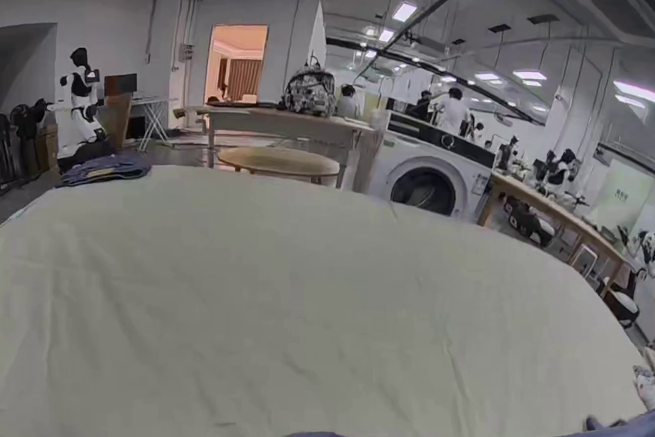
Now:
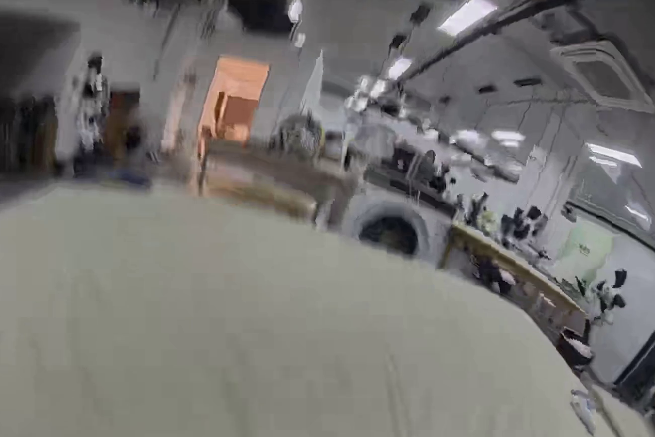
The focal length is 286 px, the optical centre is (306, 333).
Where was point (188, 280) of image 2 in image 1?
[191, 288]
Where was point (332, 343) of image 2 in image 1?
[379, 350]
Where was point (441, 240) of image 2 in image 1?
[480, 190]
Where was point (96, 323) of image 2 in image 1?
[84, 370]
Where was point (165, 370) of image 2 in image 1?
[169, 427]
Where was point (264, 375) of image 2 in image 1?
[296, 415]
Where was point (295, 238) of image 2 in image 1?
[320, 208]
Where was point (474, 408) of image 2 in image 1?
[544, 410]
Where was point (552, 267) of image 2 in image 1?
[591, 214]
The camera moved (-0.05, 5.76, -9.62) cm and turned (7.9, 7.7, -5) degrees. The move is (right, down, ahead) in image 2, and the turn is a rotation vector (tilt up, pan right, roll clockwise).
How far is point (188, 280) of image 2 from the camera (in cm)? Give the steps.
Match in image 1: (191, 288)
Lens distortion: too large to triangulate
Depth ≈ 42.1 cm
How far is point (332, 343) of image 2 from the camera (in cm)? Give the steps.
Match in image 1: (379, 350)
Lens distortion: small
Corrected for the turn = (379, 350) rotated by (-7.9, -7.7, 5) degrees = (337, 394)
Parallax in y = 394 - 343 = 51 px
Pixels from centre = 394 - 333 = 61 px
Depth = (focal length × move down - pixels from centre × move ahead) / parallax = (286 × 5.76 - 61 × (-9.62)) / 51 = (1647.36 - (-586.82)) / 51 = 2234.18 / 51 = 43.8 cm
